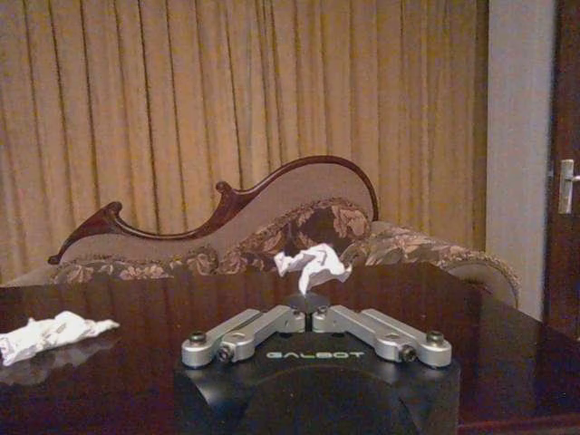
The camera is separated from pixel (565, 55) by 1523 mm.
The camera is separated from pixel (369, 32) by 2326 mm.
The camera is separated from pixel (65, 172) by 2261 mm.
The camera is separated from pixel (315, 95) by 2341 mm.
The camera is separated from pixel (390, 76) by 2369 mm.
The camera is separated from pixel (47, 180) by 2260 mm.
